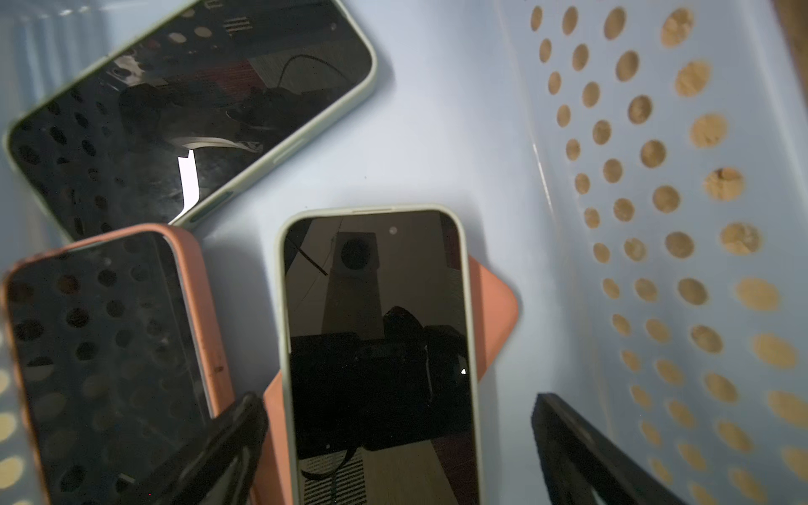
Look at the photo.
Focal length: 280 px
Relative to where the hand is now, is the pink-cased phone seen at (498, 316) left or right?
Should be right.

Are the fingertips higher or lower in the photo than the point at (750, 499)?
The fingertips are higher in the photo.

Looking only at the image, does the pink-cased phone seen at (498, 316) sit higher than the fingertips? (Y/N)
Y.

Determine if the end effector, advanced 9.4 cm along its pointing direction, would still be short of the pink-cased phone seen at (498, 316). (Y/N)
N

